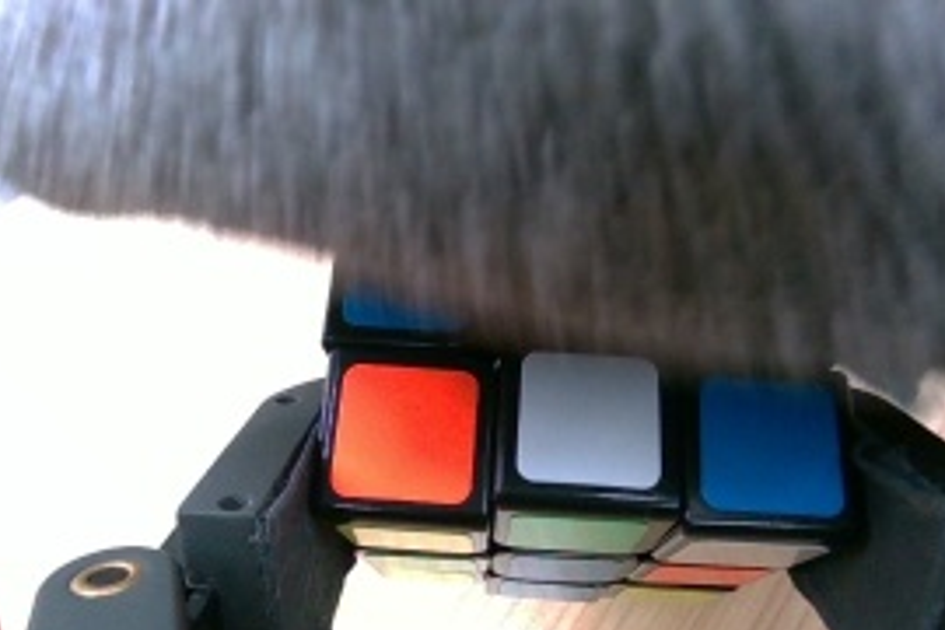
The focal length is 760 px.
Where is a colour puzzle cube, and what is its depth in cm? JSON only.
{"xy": [589, 460], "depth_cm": 8.2}
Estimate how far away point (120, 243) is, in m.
0.352
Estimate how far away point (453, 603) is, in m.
0.187
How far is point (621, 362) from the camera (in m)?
0.084
